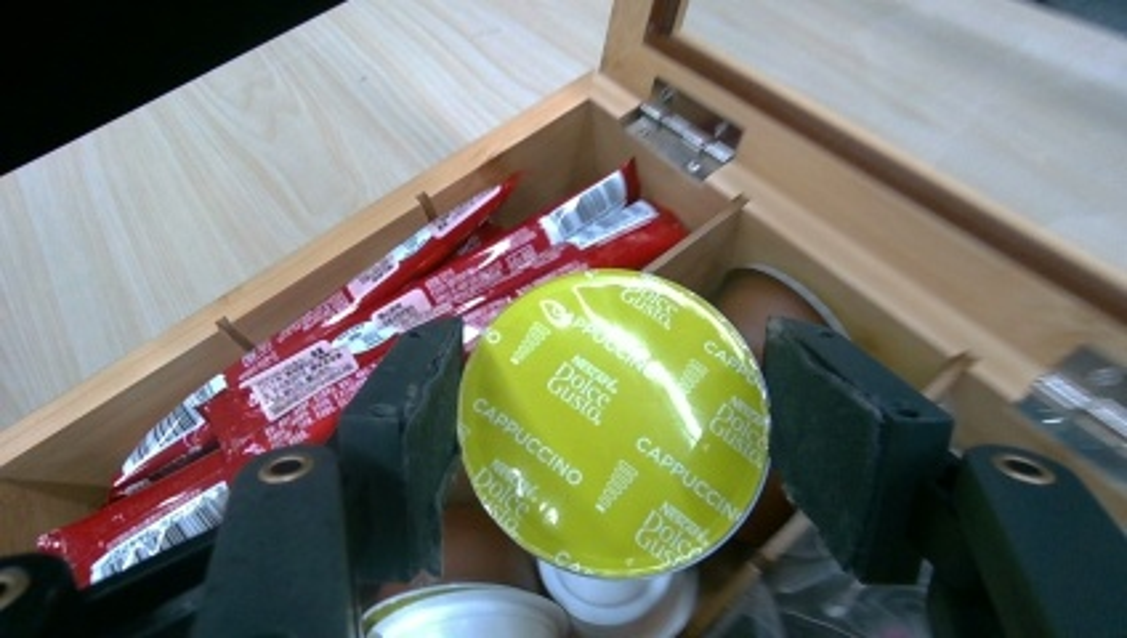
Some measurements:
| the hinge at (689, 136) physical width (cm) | 1.9 |
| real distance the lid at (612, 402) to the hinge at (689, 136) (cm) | 12.7 |
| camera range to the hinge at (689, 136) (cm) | 18.4 |
